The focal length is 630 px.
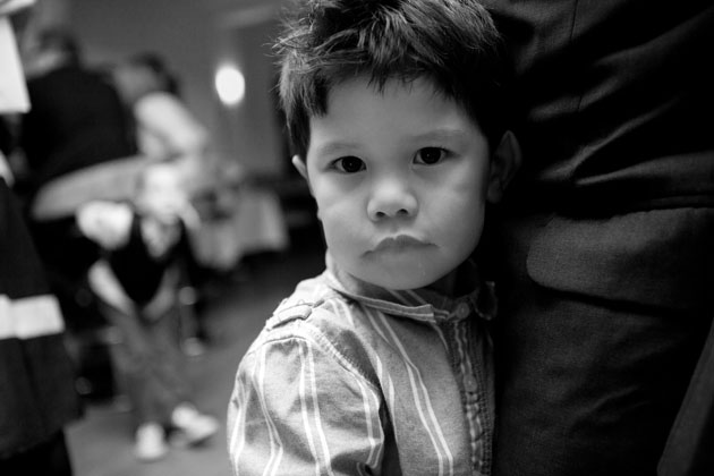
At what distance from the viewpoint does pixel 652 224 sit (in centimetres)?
60

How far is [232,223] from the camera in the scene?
156 inches

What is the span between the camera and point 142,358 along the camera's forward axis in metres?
2.16

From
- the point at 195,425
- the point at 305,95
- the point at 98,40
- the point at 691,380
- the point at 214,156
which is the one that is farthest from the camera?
the point at 98,40

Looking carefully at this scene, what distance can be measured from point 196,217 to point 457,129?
208 centimetres

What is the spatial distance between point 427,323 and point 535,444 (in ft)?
0.62

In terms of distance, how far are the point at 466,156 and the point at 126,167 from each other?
70.6 inches

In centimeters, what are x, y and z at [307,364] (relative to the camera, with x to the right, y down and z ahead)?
(-5, 14, 69)

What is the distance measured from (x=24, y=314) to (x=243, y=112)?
530 cm

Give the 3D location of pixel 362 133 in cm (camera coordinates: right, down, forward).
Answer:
(1, -11, 67)

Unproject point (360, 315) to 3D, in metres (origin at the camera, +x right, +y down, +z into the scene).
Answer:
(0.00, 0.09, 0.76)

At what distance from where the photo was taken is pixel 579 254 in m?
0.64

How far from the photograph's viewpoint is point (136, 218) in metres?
2.10

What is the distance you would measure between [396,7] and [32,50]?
2114mm

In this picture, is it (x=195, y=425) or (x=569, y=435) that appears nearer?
(x=569, y=435)

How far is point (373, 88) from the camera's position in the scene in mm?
668

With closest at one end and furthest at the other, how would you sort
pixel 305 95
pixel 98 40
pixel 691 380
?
pixel 691 380, pixel 305 95, pixel 98 40

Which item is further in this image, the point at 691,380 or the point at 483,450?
the point at 483,450

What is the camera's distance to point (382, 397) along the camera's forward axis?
0.72 meters

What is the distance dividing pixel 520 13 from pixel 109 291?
183 cm

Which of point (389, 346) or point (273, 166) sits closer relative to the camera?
point (389, 346)

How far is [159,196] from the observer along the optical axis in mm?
2449

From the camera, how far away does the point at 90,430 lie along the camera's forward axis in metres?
2.30
